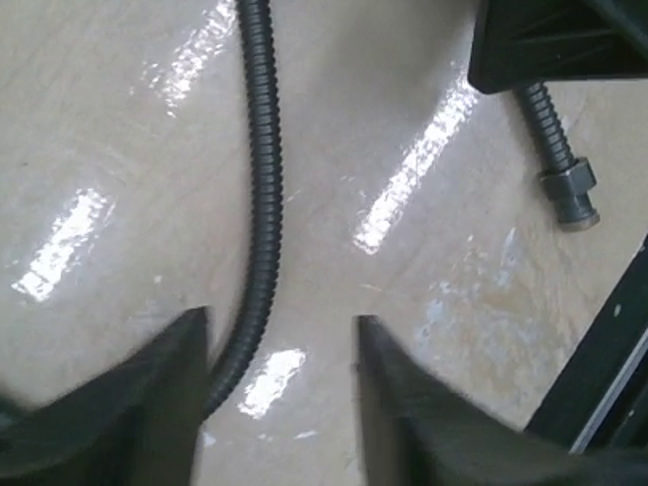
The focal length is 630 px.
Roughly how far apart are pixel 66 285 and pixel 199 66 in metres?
0.108

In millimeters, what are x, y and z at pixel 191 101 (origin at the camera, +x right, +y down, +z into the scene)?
(-56, -60, 262)

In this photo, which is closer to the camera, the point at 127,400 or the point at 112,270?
the point at 127,400

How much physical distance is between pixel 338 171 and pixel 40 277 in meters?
0.134

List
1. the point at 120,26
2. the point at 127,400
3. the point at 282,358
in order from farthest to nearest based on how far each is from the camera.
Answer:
the point at 282,358
the point at 120,26
the point at 127,400

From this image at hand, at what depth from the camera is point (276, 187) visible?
0.856 feet

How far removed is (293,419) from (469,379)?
8.5cm

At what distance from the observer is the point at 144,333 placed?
26.7 cm

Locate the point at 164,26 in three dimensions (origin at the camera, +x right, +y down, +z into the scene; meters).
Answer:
(-0.067, -0.091, 0.257)

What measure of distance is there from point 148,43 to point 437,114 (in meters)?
0.130

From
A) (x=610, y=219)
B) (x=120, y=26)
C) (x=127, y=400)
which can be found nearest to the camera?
(x=127, y=400)

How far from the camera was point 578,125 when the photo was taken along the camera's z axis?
0.969 ft

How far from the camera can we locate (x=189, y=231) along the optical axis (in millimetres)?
267

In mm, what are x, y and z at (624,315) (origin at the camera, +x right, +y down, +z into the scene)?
(149, 36, 311)

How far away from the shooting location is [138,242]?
263mm

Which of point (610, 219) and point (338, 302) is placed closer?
point (338, 302)

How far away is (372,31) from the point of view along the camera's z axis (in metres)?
0.273

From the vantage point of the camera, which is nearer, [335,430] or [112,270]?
[112,270]

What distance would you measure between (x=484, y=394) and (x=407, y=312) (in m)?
0.056

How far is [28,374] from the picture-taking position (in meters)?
0.260

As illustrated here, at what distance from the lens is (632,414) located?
0.313 meters

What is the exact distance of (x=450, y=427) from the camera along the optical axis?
84mm

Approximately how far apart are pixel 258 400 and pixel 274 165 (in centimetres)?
10.4
